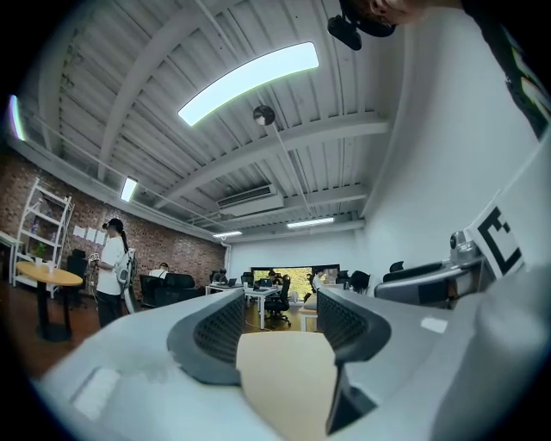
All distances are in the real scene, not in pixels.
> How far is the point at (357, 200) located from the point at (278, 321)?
~3.44 m
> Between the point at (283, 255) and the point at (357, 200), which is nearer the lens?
The point at (357, 200)
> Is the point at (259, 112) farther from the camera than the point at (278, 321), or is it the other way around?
The point at (278, 321)
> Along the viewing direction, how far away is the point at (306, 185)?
~2.57 m
